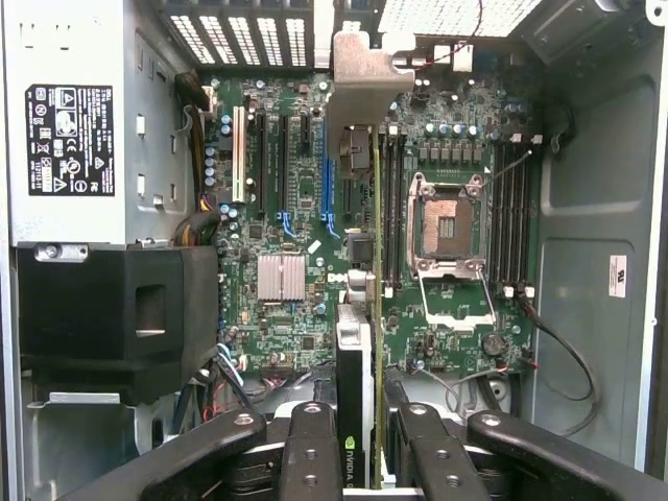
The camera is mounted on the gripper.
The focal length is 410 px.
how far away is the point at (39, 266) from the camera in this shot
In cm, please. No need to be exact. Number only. 24
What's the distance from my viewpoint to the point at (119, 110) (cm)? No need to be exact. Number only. 24
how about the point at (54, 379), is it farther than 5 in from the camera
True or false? True.
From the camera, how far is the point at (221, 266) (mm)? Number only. 390
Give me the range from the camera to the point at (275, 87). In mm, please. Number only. 383
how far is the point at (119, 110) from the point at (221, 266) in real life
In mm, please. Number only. 180
